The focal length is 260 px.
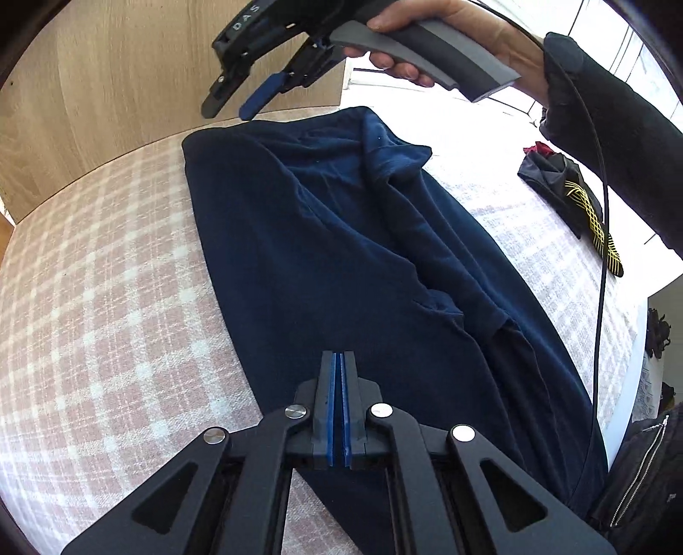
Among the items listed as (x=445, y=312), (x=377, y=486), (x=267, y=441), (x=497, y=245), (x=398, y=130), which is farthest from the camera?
(x=398, y=130)

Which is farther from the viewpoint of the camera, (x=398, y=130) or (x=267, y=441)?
(x=398, y=130)

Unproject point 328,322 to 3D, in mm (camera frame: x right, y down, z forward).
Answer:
(-7, 20, 163)

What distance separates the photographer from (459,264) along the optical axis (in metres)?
0.190

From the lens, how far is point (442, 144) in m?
0.341

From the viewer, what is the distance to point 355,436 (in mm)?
68

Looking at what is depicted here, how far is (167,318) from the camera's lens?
0.531ft

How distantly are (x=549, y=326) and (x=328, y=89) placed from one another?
1.393 feet

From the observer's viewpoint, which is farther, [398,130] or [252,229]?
[398,130]

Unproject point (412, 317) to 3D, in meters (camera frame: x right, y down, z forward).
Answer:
(0.048, 0.018, 0.165)

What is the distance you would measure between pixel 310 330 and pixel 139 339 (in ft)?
0.435

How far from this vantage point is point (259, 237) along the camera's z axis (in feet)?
0.610

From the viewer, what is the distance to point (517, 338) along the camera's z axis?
0.554 ft

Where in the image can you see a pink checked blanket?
(106,278)

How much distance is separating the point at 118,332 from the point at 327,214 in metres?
0.194

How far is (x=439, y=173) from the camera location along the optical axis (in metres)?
0.297

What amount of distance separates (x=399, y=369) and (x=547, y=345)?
0.577ft

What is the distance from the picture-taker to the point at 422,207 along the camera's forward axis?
0.764 ft
